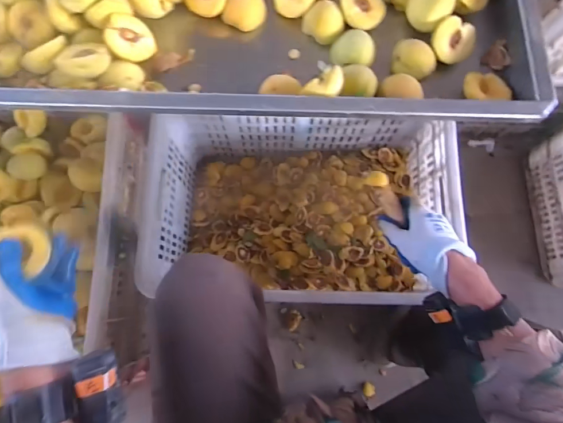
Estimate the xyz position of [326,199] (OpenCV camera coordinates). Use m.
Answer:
(0.095, -0.026, 0.755)

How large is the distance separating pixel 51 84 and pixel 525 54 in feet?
2.026

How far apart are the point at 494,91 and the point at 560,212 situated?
0.554 meters

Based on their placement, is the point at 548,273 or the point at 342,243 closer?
the point at 342,243

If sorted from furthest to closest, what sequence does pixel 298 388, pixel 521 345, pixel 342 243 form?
pixel 298 388 → pixel 342 243 → pixel 521 345

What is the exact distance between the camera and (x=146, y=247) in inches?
22.40

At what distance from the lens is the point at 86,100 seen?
1.389ft

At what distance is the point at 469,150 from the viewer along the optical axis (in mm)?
961

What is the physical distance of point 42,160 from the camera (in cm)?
62.1

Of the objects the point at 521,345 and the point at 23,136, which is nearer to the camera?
the point at 521,345

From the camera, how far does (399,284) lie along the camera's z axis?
72.6 centimetres

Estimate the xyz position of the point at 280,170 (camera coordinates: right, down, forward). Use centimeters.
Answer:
(-0.2, -9.3, 80.5)

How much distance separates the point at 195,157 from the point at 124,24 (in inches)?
15.36

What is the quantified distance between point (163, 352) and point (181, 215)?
38.9cm

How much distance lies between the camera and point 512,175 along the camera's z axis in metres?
0.942

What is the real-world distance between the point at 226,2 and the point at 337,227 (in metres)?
0.429

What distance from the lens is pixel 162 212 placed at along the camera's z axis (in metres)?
0.639

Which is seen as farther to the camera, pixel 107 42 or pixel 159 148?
pixel 159 148

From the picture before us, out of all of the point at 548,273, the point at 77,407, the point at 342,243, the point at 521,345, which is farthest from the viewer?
the point at 548,273

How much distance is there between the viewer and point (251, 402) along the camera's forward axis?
1.341 feet

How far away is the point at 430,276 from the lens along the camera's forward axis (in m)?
0.400

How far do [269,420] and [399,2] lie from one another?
1.946ft

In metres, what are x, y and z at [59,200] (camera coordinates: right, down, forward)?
(-0.382, -0.018, 0.612)
